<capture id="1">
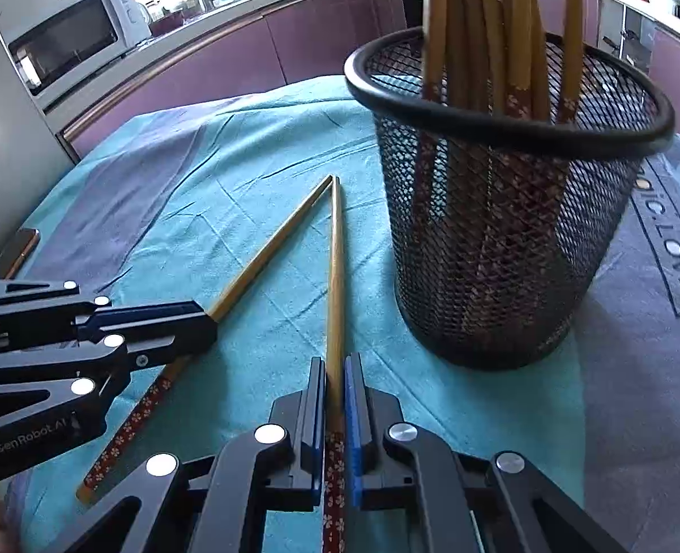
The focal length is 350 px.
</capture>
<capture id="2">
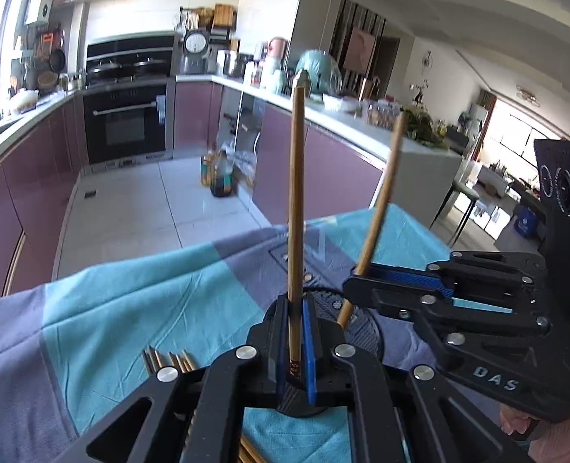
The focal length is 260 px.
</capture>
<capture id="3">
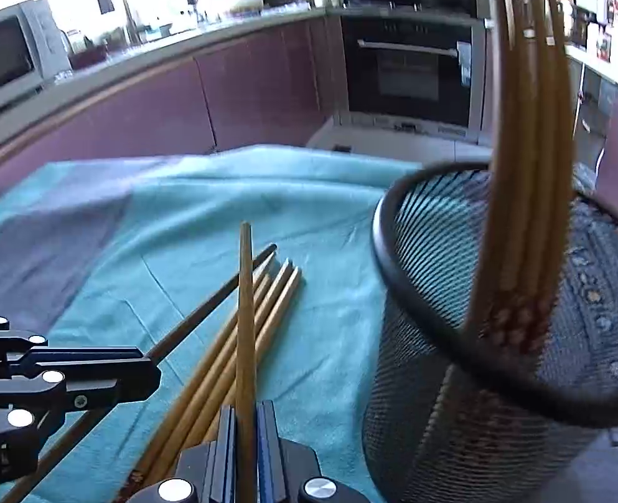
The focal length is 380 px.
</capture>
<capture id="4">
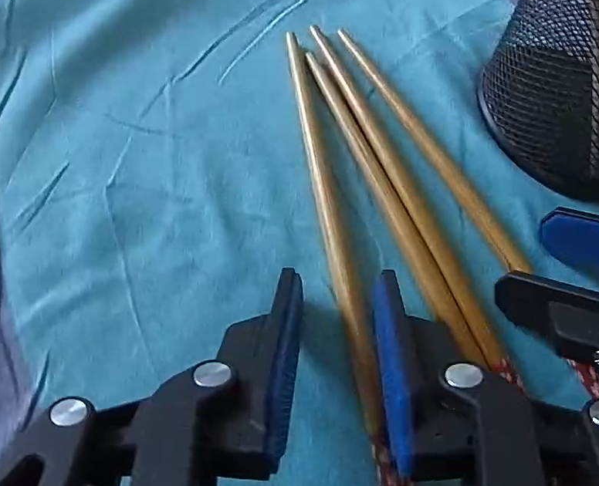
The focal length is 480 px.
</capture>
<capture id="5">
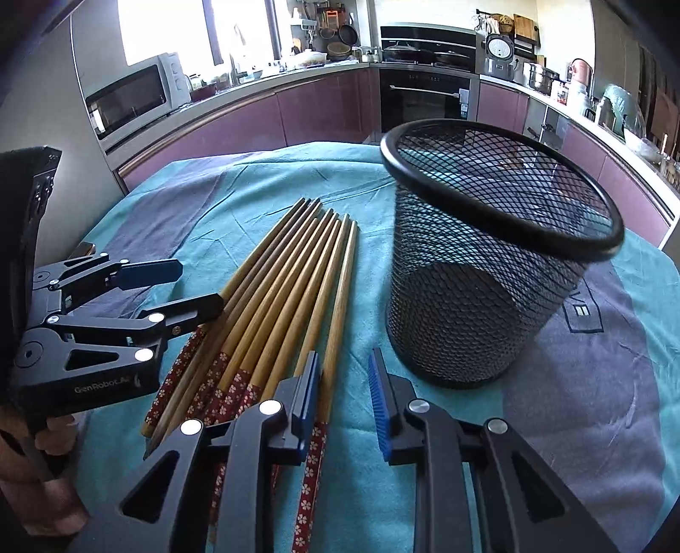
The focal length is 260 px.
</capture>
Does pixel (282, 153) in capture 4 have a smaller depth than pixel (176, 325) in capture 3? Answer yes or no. Yes
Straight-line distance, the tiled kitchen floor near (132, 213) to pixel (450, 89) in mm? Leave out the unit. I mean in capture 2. 5796
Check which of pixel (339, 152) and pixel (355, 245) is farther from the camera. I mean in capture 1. pixel (339, 152)
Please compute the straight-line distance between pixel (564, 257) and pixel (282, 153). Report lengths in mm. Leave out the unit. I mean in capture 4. 100
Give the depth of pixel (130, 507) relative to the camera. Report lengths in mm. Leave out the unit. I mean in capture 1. 50
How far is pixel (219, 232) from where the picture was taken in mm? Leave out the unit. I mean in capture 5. 208
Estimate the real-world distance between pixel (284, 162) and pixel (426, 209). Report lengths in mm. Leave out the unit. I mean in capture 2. 703
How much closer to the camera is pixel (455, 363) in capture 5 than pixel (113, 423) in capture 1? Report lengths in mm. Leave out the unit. 30
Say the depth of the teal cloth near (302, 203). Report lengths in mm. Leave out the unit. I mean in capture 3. 264
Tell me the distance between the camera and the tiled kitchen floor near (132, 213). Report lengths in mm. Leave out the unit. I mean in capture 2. 1518
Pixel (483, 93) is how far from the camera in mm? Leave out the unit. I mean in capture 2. 3838
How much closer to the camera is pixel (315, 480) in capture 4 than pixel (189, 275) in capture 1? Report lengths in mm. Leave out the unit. 69
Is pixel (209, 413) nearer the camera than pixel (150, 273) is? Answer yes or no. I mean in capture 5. Yes
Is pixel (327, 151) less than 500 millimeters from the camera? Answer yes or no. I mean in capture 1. Yes
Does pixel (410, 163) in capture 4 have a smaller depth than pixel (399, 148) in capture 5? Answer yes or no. No
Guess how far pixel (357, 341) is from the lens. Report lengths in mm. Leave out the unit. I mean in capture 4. 125
